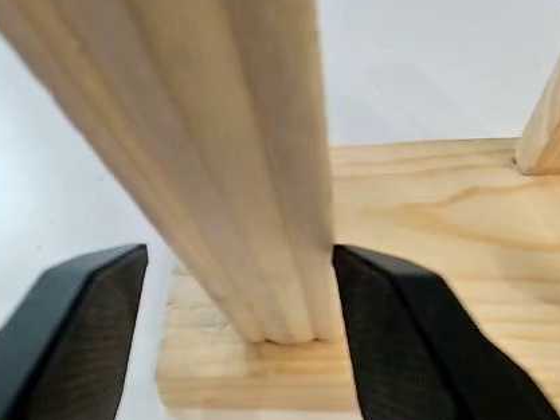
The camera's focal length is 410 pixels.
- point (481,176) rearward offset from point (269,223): 14.5 cm
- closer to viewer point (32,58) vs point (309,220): point (32,58)
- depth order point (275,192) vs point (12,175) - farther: point (12,175)
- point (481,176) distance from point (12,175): 28.2 cm
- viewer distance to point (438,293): 7.2 cm
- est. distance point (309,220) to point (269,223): 1.0 cm
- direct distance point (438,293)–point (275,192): 3.5 cm
